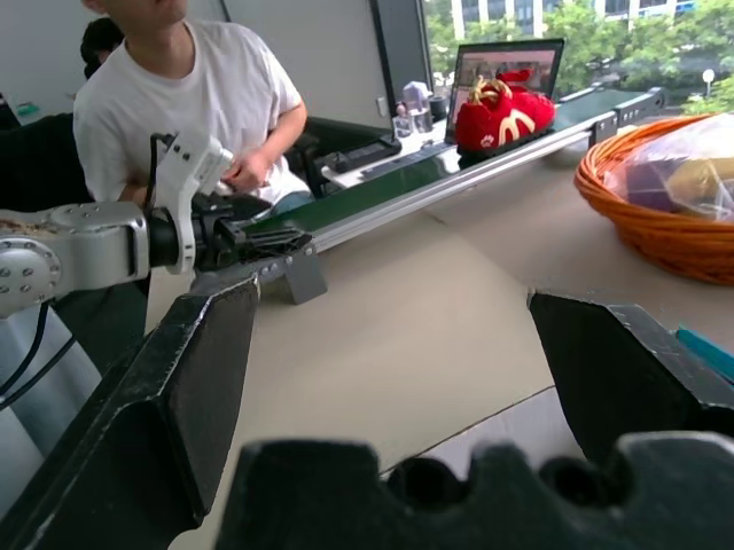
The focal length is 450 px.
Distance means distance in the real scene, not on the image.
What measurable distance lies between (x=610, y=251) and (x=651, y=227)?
64 millimetres

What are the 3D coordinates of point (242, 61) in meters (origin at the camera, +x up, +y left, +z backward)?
(0.435, 0.241, -0.916)

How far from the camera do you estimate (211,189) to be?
391mm

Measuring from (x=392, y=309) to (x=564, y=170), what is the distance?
1.071 feet

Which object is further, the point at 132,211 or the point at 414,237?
the point at 414,237

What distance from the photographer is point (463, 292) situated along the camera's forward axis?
16.30 inches

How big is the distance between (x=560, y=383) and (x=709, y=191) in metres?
0.355

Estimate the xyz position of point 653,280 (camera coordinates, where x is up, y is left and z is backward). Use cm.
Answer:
(-0.5, -24.2, -37.1)

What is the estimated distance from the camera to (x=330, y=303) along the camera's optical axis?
1.424 feet

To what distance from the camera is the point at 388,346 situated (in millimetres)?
372

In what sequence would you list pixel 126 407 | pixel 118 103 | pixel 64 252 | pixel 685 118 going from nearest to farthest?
pixel 126 407
pixel 64 252
pixel 685 118
pixel 118 103

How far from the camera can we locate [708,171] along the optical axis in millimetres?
351

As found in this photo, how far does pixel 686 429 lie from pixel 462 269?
1.277ft

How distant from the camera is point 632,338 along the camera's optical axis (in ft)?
0.227

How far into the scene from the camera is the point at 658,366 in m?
0.064

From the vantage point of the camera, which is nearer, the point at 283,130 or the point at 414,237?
the point at 414,237

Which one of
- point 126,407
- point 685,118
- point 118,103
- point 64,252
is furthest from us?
point 118,103

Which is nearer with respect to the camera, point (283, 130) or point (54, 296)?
point (54, 296)

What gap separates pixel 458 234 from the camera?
49.8cm

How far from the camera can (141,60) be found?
0.856 m

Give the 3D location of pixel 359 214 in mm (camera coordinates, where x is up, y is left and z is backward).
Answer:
(70, 2, -532)

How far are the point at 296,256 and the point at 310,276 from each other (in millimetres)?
25

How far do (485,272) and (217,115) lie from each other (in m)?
0.701
